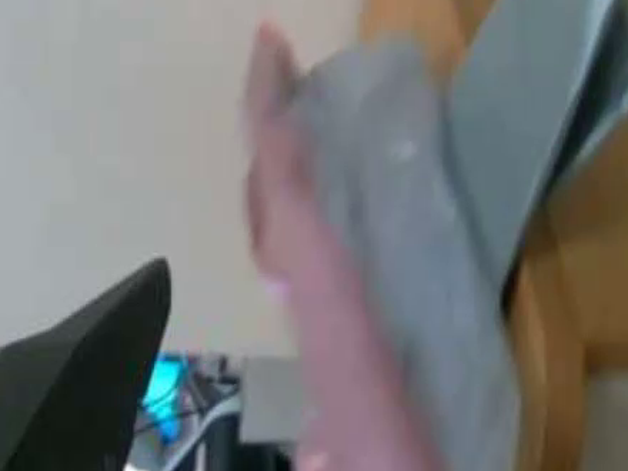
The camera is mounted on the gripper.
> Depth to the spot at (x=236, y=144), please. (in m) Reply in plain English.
About 0.563 m.
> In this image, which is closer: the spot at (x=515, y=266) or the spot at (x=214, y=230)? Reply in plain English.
Looks like the spot at (x=515, y=266).
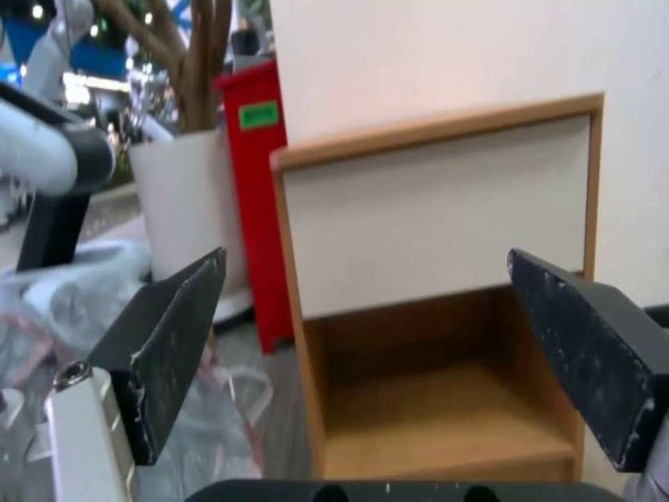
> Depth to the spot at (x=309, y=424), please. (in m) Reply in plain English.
About 0.493 m.
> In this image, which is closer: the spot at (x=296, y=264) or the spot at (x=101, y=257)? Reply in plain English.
Looks like the spot at (x=296, y=264).
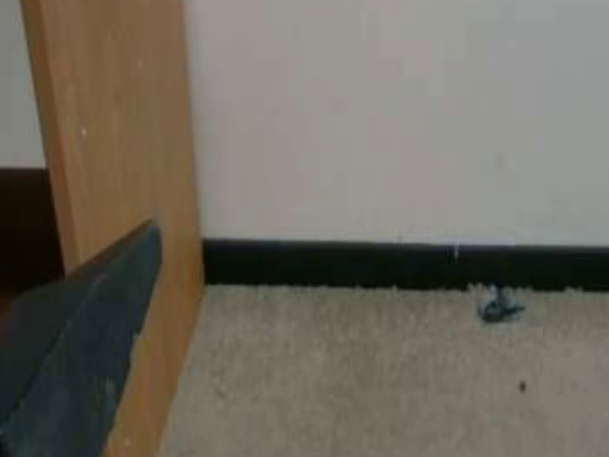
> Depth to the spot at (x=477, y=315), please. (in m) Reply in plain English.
About 0.802 m.
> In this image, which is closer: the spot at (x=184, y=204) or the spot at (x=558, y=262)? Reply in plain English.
Looks like the spot at (x=184, y=204).
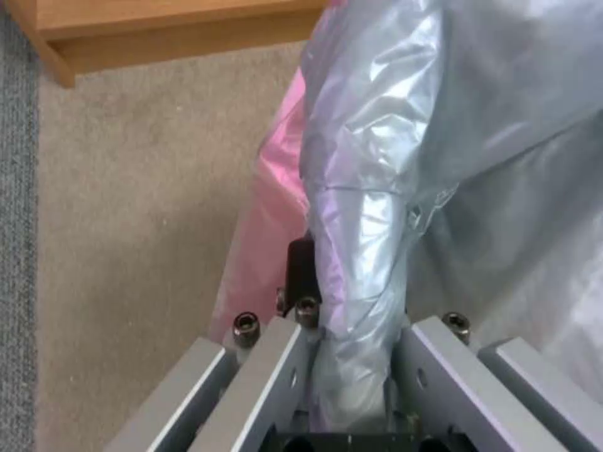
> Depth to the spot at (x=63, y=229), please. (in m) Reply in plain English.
About 0.360 m.
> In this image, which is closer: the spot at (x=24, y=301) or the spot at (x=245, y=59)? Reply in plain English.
Looks like the spot at (x=24, y=301).
